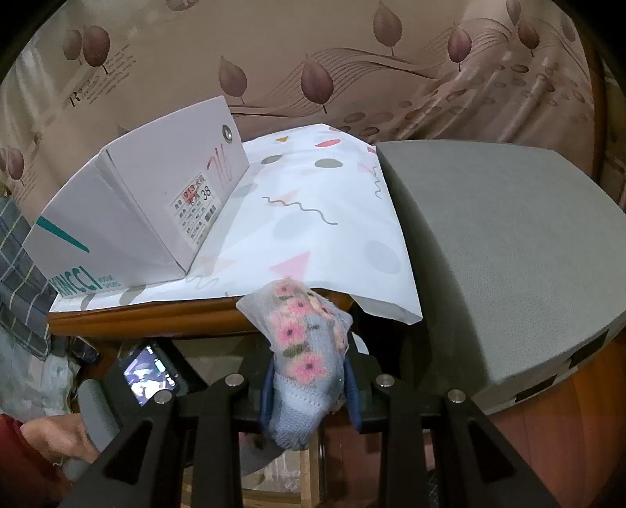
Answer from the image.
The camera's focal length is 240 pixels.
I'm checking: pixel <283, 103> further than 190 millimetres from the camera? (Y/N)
Y.
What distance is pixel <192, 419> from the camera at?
Approx. 6.4 centimetres.
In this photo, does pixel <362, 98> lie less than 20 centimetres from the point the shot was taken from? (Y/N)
N.
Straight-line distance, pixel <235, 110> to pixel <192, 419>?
Approx. 50.1 centimetres.
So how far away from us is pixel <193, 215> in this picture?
Approx. 18.3 centimetres.
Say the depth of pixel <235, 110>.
Approx. 38.6 centimetres.
